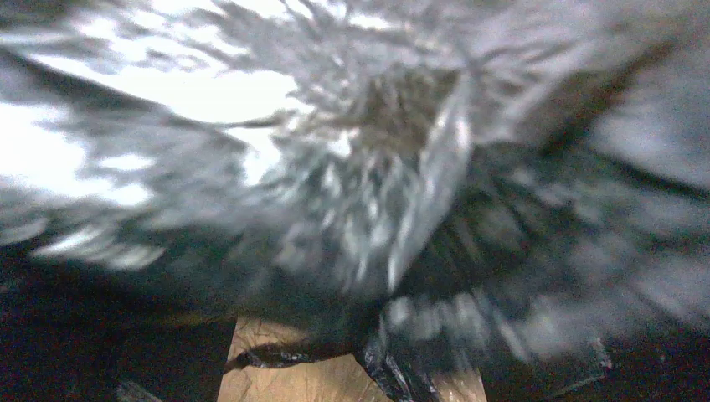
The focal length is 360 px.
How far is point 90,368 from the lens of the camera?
63 millimetres

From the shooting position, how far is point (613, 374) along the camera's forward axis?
2.28 inches

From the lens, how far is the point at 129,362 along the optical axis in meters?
0.072

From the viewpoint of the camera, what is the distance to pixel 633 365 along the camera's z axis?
2.12 inches

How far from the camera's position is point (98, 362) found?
0.064 meters
